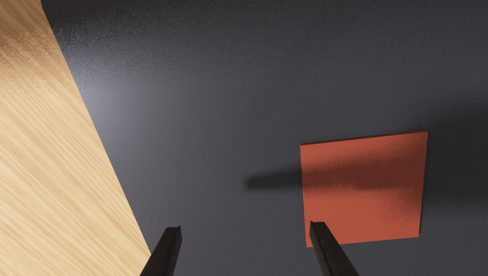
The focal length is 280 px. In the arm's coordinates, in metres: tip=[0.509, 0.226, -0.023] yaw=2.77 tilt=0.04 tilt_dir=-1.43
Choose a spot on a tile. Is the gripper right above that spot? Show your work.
Tile: at (365, 186)
Going straight down, the gripper lands at: (245, 191)
Offset right in the picture: about 0.070 m
Offset up in the picture: about 0.003 m
Picture right, in the arm's axes = (cos(yaw), sin(yaw)) = (cos(2.77), sin(2.77)) = (-0.932, 0.363)
Picture up, in the arm's axes = (-sin(yaw), cos(yaw)) = (-0.363, -0.932)
Move = offset right * picture right + offset up * picture up = 0.070 * (-0.932, 0.363) + 0.003 * (-0.363, -0.932) = (-0.066, 0.023) m
Target = tip + move = (0.509, 0.226) + (-0.066, 0.023) = (0.443, 0.249) m
Distance to move = sqrt((-0.066)^2 + 0.023^2) = 0.070 m
Lined up (within 0.02 m)? 0.070 >= 0.02, so no
